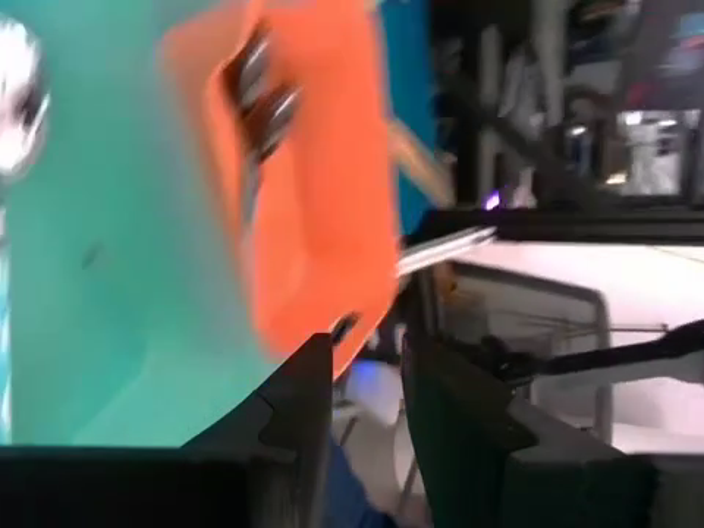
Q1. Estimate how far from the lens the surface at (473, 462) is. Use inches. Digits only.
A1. 2.7

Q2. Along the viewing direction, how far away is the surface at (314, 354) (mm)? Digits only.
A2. 91

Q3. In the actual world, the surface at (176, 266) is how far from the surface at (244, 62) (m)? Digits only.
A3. 0.128

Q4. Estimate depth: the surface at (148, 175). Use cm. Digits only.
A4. 25.4

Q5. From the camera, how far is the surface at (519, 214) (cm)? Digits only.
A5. 56.5

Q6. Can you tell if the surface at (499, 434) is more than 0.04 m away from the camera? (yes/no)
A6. yes

